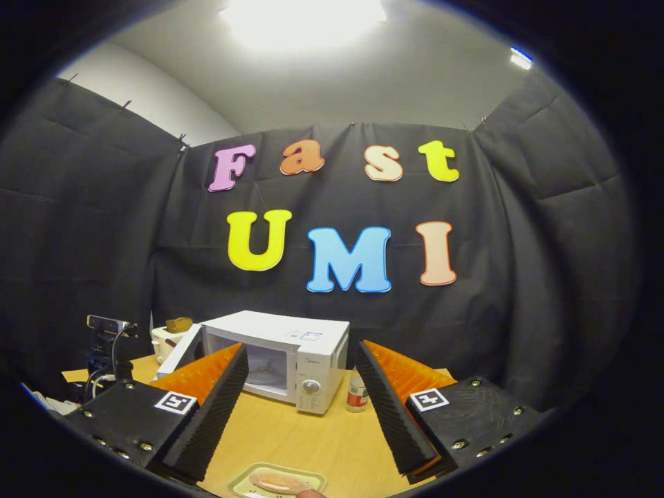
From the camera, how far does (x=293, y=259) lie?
3.094 ft

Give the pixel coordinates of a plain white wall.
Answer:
(147, 97)

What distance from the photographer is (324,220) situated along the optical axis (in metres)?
0.953

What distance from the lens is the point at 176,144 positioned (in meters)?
1.145

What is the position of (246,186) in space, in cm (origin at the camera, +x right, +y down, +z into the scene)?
(-42.5, -36.6, 103.2)

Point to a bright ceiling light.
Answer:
(303,14)

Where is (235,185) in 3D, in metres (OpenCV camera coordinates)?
(-0.495, -0.387, 1.045)

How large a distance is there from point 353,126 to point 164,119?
195.8 centimetres

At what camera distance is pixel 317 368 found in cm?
43.0

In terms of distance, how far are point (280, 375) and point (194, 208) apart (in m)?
1.058

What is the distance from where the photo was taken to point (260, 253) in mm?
965

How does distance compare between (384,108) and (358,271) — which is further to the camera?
(384,108)

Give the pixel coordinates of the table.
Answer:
[306,443]

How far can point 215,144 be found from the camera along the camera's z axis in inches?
44.27

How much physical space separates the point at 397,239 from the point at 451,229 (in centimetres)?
24.6

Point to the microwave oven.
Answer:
(275, 360)

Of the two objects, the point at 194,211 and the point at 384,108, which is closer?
the point at 194,211

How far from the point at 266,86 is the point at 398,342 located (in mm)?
2711

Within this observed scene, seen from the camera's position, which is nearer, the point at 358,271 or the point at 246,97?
the point at 358,271

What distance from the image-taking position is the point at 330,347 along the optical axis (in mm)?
464

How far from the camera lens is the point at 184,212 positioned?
1.068 metres
